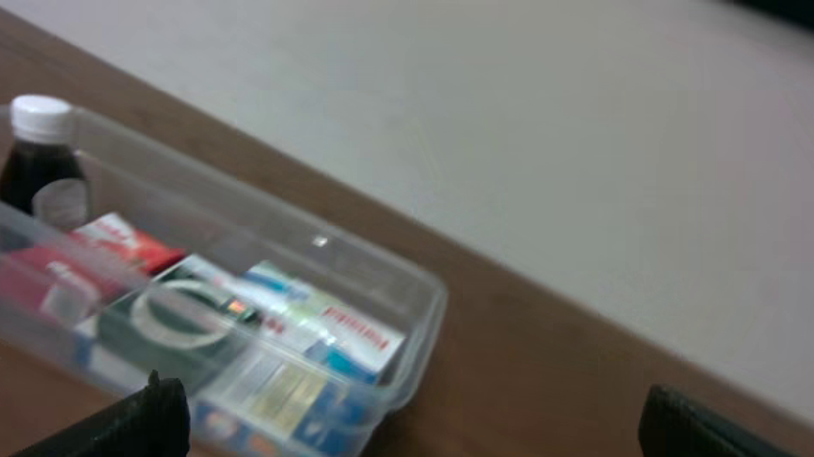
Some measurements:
Side of the round white cap with respect to the end effector: left or right?
Answer:
left
Side of the container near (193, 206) with respect to the end effector: left or right?
Answer:
left
Side of the bottle with respect to the end effector: left or right?
Answer:
left
Estimate the distance from the camera to the bottle. (Unit: centimetres) A rough figure will do.
Answer:
30 centimeters
how far in front of the tool tip is the container, along the approach
(Unit: centimetres) A rough figure will do.
Answer:
26 centimeters
Self-check: in my camera frame, up or down to aim at the round white cap?
Answer:
up
42 centimeters forward along the gripper axis — would that still leave it short of the round white cap? Answer yes or no.
Answer:
no
